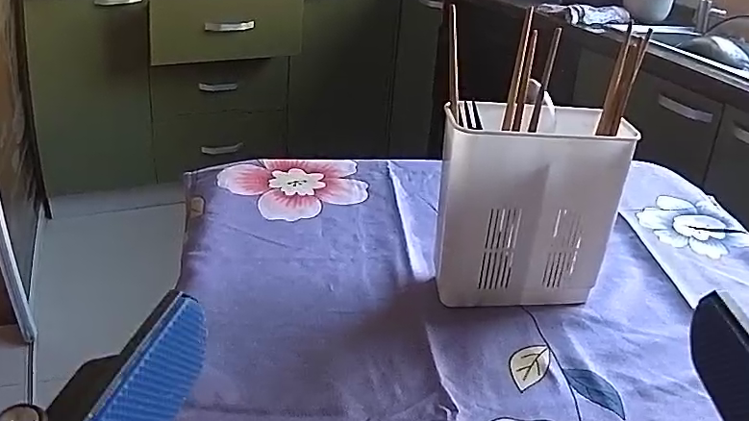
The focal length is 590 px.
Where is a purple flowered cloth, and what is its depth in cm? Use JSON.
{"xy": [357, 371], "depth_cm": 38.9}
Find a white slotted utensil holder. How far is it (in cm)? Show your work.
Location: (535, 212)
Opposite edges: (439, 206), (618, 207)
Span in pixels = sqrt((618 - 439)**2 + (207 - 206)**2) = 179 px
True span ~ 14.1 cm
Distance = focal length * true span / span in pixels = 590 * 14.1 / 179 = 46.5 cm
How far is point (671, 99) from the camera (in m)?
1.109
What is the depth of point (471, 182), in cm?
42.5
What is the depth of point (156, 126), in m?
1.750
